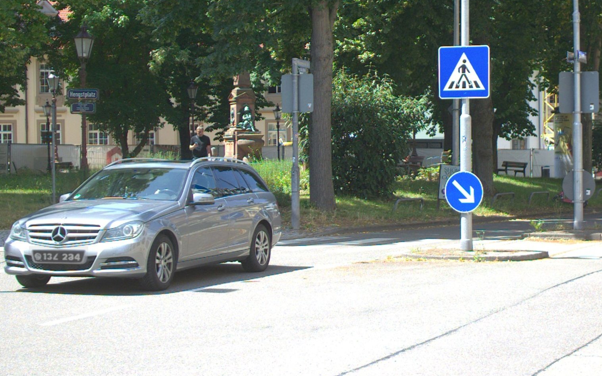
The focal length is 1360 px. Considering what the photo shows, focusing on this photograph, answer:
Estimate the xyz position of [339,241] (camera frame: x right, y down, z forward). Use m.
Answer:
(0.66, 0.91, 23.61)

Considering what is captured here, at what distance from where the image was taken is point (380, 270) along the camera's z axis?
17.1 m

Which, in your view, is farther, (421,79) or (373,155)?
(421,79)

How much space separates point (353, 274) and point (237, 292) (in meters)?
2.47

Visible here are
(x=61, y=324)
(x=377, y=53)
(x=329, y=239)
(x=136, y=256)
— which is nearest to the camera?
(x=61, y=324)

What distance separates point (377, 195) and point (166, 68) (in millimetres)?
21421

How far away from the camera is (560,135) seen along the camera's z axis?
260ft

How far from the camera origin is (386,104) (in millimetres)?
34292

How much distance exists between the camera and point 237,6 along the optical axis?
90.8 ft

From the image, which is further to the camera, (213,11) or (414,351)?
(213,11)

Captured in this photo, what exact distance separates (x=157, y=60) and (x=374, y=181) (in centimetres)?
2586

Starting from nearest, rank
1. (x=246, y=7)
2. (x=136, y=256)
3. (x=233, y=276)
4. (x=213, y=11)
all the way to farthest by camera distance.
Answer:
1. (x=136, y=256)
2. (x=233, y=276)
3. (x=246, y=7)
4. (x=213, y=11)

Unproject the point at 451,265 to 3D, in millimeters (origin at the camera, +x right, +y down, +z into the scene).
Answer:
(1952, 1006, 17638)

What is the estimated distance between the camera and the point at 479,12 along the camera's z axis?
36723 millimetres

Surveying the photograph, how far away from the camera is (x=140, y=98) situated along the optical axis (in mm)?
57032

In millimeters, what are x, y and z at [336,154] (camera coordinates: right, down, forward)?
(754, -708, 29065)

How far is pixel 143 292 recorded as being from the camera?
14.4 metres

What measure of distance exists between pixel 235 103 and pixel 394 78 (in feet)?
80.6

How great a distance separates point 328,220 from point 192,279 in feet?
41.0

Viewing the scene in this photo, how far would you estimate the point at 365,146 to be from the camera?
3446 cm

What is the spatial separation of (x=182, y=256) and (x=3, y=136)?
6224 cm

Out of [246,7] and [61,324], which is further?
[246,7]

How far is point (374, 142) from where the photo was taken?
34.8 metres
